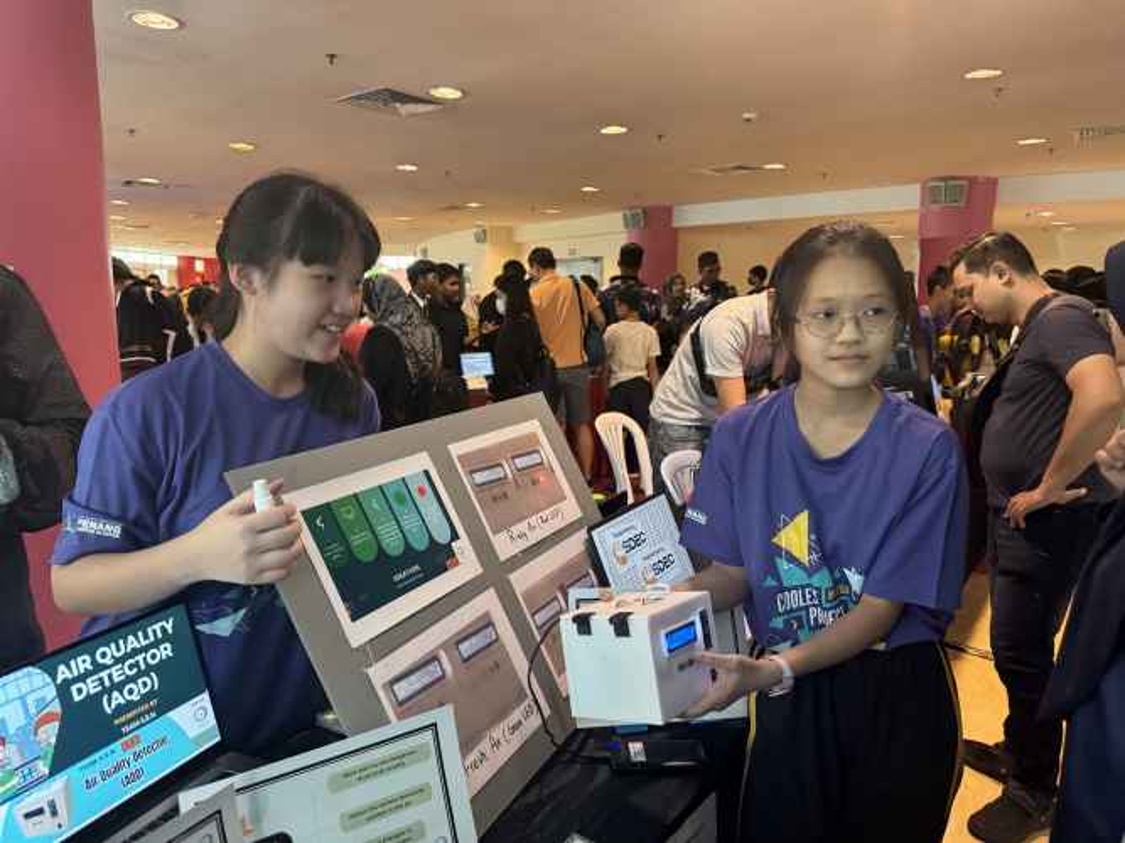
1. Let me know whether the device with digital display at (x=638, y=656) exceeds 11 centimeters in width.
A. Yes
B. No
A.
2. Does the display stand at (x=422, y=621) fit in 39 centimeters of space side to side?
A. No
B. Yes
A.
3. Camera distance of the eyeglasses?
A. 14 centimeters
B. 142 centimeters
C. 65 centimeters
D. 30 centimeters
B.
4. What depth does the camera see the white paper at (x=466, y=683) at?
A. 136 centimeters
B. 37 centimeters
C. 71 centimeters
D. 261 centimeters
A.
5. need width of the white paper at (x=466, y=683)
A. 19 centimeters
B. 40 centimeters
A.
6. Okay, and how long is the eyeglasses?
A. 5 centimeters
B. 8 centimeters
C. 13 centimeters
C.
